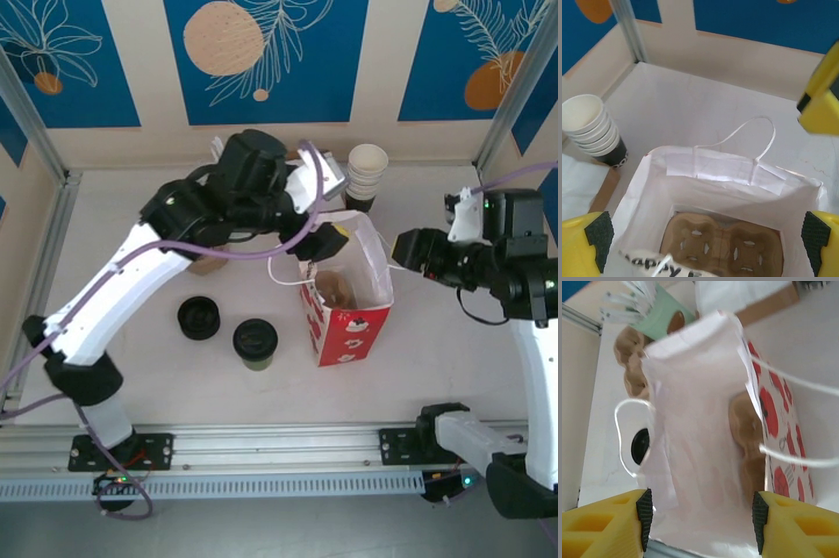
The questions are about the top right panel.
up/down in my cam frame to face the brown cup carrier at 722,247 Down.
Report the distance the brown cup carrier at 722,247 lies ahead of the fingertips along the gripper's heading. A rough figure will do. Approx. 22 cm.
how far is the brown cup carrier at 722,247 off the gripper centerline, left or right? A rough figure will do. Right by 3 cm.
